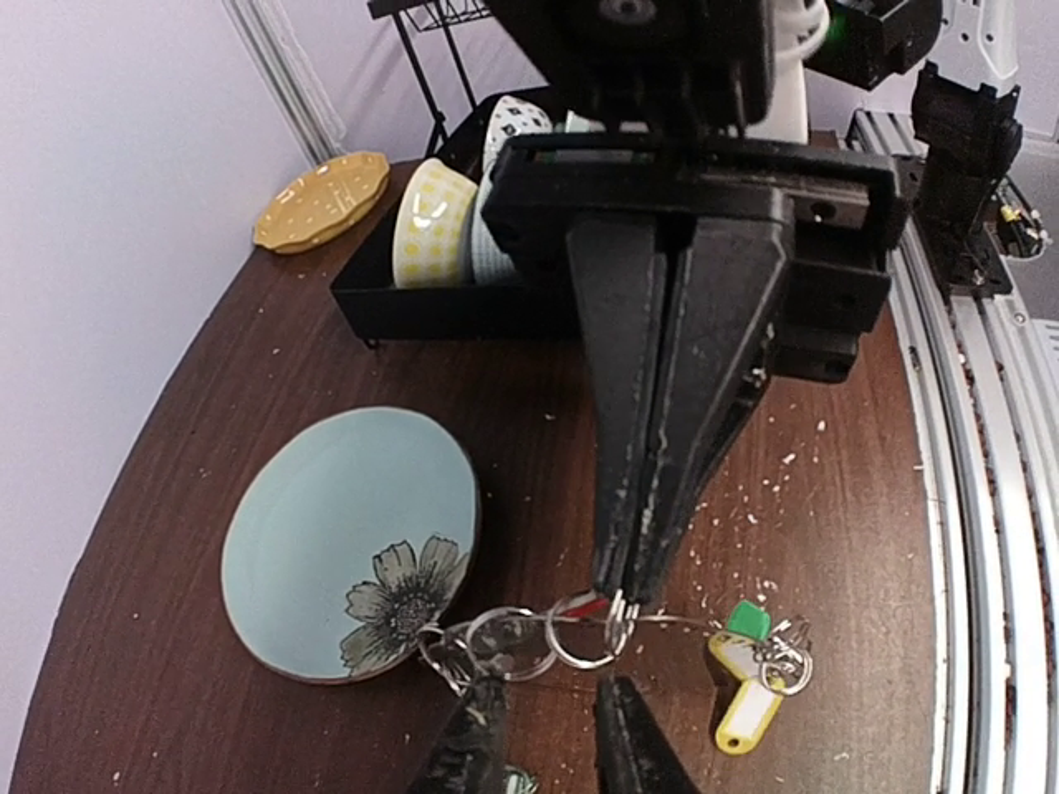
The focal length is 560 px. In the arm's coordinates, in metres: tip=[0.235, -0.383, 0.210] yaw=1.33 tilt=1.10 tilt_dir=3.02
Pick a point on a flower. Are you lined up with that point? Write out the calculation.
Flower: pixel (409, 594)
Spot straight below the gripper: (645, 744)
Offset right in the picture ≈ -0.132 m
Offset up in the picture ≈ 0.088 m
Picture right, in the arm's axes = (cos(yaw), sin(yaw)) = (cos(1.33), sin(1.33)) = (0.238, 0.971)
Picture up, in the arm's axes = (-sin(yaw), cos(yaw)) = (-0.971, 0.238)
Move = offset right · picture right + offset up · picture up = -0.132 · (0.238, 0.971) + 0.088 · (-0.971, 0.238) = (-0.117, -0.107) m
Goal = tip + move = (0.235, -0.383) + (-0.117, -0.107) = (0.118, -0.490) m
Length of the move = √((-0.117)² + (-0.107)²) = 0.159 m
Lined up (within 0.02 m)? 0.159 ≥ 0.02, so no
